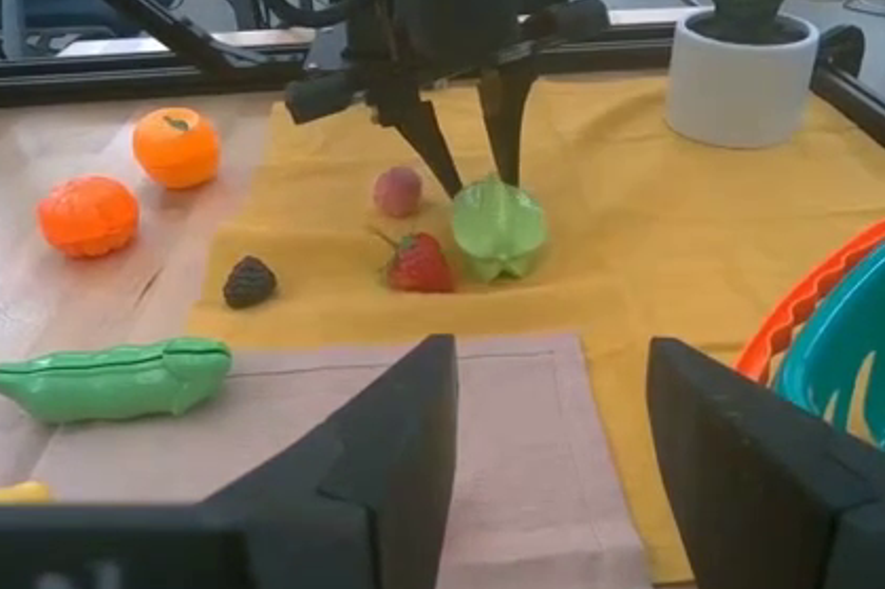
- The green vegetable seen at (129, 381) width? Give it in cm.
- 2.9cm.
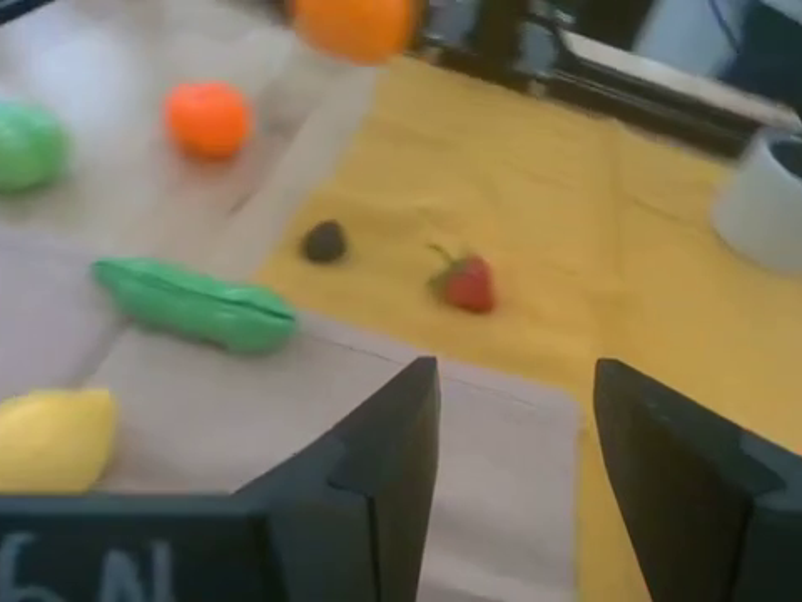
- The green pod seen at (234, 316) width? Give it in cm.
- 3.0cm.
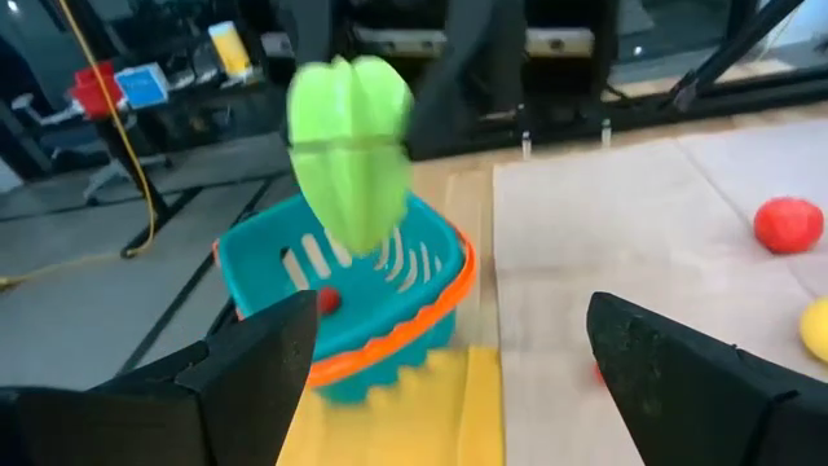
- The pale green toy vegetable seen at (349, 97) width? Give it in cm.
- 4.3cm.
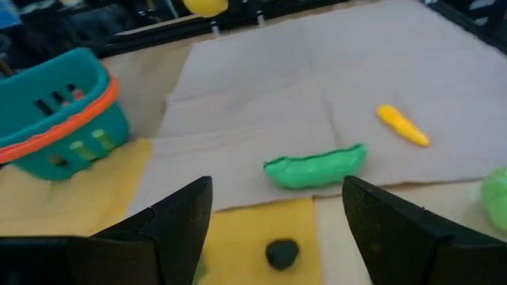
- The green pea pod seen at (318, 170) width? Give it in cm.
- 2.8cm.
